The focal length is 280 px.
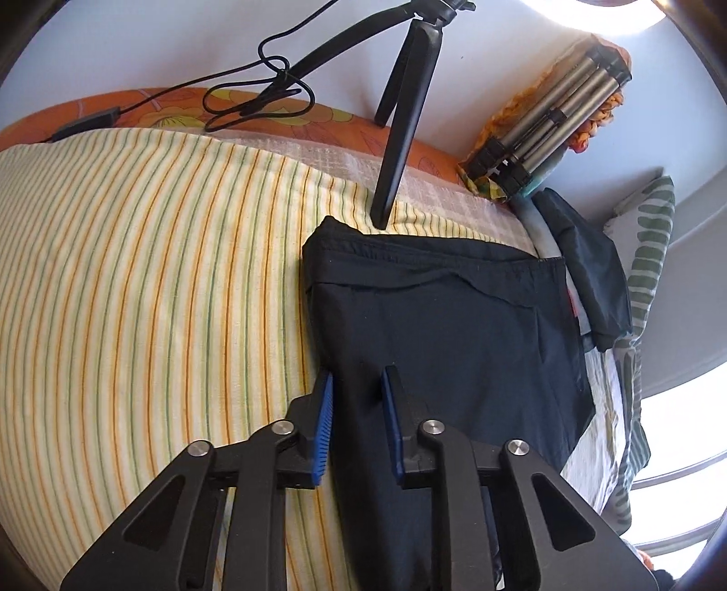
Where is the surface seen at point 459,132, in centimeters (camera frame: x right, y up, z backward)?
(13.1, 21.7, -29.3)

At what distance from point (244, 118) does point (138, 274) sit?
0.139 metres

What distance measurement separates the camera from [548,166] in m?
0.265

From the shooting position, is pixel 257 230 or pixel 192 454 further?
pixel 257 230

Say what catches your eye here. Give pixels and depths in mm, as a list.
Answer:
- yellow striped bedsheet (150, 291): 103 mm
- black tripod (400, 136): 156 mm

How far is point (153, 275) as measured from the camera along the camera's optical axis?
0.347ft

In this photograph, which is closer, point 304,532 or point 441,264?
point 304,532

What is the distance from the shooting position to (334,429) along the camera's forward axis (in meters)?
0.115

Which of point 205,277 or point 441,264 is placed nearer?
point 205,277

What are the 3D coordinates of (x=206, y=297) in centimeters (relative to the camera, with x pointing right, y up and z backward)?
(-7.0, 0.2, -11.6)

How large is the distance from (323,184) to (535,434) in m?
0.247

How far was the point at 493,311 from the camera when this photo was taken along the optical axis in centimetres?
19.3

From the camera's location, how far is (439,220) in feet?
0.727

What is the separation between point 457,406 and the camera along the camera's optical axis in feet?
0.480

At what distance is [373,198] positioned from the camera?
0.623ft

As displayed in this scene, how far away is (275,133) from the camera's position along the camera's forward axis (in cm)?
18.7

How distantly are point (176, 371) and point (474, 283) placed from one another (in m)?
0.192

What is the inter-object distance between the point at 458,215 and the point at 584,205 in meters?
0.550
